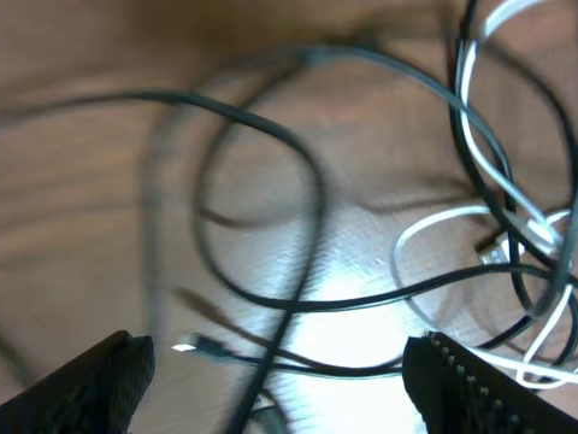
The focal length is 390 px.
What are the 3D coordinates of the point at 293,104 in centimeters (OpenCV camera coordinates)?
(0.2, -5.4, 18.8)

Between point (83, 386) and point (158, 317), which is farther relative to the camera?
point (158, 317)

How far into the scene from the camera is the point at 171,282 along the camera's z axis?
0.206 metres

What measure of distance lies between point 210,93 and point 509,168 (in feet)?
0.511

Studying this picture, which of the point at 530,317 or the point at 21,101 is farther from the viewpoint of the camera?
the point at 530,317

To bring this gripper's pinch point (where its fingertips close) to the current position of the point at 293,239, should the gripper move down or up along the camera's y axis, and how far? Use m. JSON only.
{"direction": "up", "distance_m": 0.022}

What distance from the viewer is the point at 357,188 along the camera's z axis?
0.657 ft

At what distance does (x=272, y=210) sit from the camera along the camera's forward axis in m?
0.200

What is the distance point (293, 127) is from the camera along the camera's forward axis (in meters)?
0.190

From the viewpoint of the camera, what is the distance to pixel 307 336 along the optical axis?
8.65 inches

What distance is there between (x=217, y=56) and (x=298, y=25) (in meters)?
0.040

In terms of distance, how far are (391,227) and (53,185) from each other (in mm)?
172

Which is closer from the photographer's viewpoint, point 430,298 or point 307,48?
point 307,48

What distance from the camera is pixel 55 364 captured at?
0.702 ft

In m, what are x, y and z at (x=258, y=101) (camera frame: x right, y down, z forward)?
(-0.015, -0.055, 0.186)

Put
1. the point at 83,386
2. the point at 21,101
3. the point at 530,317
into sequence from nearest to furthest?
the point at 83,386
the point at 21,101
the point at 530,317

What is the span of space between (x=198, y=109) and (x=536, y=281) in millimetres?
205

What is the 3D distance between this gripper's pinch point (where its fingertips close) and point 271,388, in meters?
0.148

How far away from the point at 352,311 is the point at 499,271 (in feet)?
0.275

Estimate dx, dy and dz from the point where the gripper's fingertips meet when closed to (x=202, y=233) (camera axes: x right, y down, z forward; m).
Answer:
(-0.041, -0.025, 0.105)

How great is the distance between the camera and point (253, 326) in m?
0.216

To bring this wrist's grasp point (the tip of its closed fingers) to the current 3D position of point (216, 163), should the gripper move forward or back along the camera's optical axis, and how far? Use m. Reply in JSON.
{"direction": "forward", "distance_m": 0.097}

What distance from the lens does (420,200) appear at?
20.4 centimetres

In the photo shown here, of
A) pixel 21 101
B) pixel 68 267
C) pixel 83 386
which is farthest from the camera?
pixel 68 267

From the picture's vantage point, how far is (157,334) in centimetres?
21.3

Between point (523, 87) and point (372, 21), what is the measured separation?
0.268 feet

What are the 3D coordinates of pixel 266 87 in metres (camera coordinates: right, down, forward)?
(-0.011, -0.061, 0.185)
